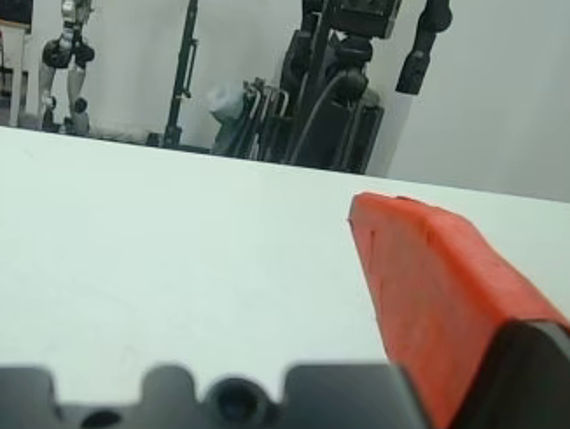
| camera range to the point at (107, 81) | 9.3ft |
| the point at (149, 0) depth from viewpoint | 8.9ft |
| less depth (the point at (28, 254) vs the point at (257, 230)) | the point at (28, 254) |
| the point at (317, 135) distance to camera | 5.8ft |
| the point at (465, 28) depth from viewpoint | 7.7ft |
| camera depth of the point at (252, 86) | 8.8ft |
